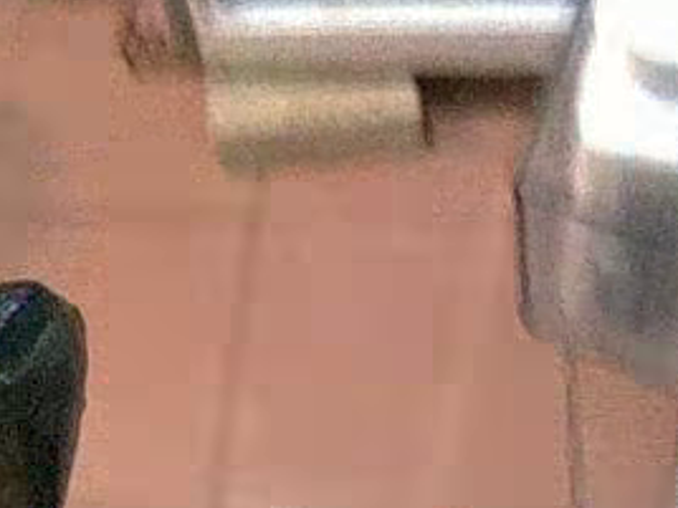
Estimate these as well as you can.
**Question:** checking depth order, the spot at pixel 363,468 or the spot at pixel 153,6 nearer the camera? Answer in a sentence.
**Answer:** Looking at the spot at pixel 363,468 and the spot at pixel 153,6, what sits nearer the lens is the spot at pixel 363,468.

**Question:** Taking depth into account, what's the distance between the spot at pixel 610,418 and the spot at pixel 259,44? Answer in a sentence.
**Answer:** The spot at pixel 610,418 and the spot at pixel 259,44 sit about 453 mm from each other.

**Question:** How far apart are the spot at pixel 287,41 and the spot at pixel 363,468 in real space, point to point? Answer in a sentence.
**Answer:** The distance separating the spot at pixel 287,41 and the spot at pixel 363,468 is roughly 390 mm.

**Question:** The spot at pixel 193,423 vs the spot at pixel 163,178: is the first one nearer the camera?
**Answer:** Yes.

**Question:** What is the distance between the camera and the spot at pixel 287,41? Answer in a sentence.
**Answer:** The spot at pixel 287,41 has a depth from the camera of 942 mm.

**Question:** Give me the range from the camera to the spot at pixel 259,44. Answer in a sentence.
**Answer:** The scene depth at the spot at pixel 259,44 is 945 mm.

